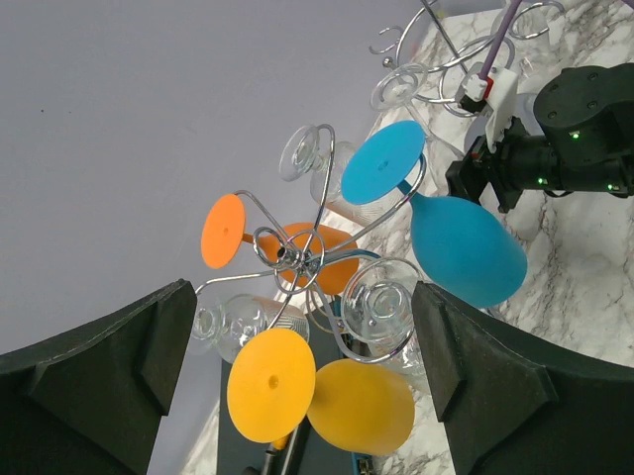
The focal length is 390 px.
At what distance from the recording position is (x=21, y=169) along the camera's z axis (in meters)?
0.51

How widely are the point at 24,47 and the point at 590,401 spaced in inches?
24.99

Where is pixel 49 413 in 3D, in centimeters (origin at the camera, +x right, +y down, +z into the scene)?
(-5.1, 3.2, 7.2)

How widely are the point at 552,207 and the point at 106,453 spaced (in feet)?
1.89

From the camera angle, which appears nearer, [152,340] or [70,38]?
[152,340]

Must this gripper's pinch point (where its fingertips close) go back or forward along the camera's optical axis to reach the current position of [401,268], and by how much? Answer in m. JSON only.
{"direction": "forward", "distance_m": 0.092}

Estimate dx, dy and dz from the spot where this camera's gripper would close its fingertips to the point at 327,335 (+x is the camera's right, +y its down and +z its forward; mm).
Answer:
(18, 133, 479)

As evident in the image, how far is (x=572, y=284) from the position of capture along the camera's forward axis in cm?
47.3

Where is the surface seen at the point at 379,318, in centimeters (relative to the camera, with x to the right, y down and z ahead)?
(3.6, 4.6, 23.3)

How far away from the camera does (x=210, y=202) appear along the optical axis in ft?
2.23

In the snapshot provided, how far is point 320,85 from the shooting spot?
0.74 metres

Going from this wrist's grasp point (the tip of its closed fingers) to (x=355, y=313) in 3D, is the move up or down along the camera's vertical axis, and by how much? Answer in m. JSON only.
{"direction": "down", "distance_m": 0.025}

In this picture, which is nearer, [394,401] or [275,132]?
[394,401]

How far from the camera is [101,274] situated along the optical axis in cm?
60.7

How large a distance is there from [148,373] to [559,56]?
737 millimetres

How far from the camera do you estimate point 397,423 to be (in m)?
0.33

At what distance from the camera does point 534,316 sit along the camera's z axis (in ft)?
1.59

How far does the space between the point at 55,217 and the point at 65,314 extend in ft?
0.51

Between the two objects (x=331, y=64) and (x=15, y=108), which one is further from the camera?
(x=331, y=64)

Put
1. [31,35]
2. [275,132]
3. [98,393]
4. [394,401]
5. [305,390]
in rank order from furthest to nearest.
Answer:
[275,132]
[31,35]
[394,401]
[305,390]
[98,393]

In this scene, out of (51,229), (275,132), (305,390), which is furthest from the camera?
(275,132)

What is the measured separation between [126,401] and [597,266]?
52.9cm

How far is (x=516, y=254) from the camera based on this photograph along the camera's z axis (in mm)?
327

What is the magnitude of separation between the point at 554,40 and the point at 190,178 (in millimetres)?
641

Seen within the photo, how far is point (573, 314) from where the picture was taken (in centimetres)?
46.0

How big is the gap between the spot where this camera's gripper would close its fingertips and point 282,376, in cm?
13.4

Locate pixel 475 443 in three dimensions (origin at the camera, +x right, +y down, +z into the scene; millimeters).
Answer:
(38, 50, 95)
